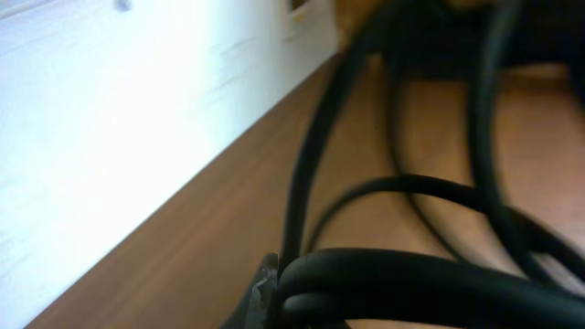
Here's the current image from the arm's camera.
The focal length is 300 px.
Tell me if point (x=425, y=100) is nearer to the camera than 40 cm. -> No.
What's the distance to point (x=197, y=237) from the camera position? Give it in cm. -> 51.6 cm.
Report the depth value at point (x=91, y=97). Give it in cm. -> 43.8 cm.
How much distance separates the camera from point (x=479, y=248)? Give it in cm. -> 41.3 cm.
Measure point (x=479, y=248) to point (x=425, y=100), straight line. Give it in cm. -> 37.7 cm.
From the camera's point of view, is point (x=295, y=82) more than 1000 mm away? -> No.
